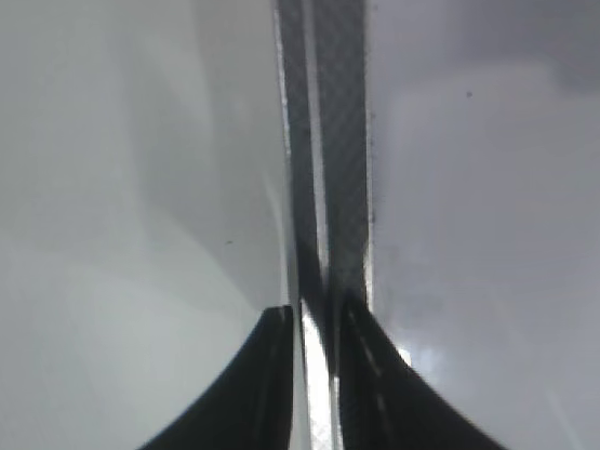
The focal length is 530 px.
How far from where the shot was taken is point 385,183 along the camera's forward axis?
0.115m

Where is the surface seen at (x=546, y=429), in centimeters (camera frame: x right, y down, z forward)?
(6.6, 5.5, 14.4)

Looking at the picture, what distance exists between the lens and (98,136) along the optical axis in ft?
0.361

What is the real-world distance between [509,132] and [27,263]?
0.358 feet

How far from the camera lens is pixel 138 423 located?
0.139 metres

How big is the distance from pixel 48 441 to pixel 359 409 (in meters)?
0.093

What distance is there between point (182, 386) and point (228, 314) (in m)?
0.024

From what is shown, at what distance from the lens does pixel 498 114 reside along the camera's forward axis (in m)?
0.110

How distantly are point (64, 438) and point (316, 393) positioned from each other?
0.066 m

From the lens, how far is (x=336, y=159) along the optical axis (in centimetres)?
11.3

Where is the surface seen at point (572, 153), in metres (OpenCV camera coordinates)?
(0.059, -0.015, 0.114)

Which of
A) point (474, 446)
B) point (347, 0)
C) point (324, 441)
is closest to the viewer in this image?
point (474, 446)

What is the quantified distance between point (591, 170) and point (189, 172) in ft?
0.286

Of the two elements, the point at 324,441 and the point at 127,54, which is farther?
the point at 324,441

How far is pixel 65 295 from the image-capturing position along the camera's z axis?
0.408 feet

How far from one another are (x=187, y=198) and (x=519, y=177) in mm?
72

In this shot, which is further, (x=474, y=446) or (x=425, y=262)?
(x=425, y=262)

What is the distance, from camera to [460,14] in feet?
0.333

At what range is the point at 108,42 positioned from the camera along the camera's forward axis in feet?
0.338

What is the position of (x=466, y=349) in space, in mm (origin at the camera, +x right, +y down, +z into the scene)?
(41, 31, 133)

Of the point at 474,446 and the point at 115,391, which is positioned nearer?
the point at 474,446

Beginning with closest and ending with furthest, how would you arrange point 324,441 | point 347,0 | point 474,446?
point 474,446 < point 347,0 < point 324,441

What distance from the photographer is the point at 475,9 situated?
101 mm
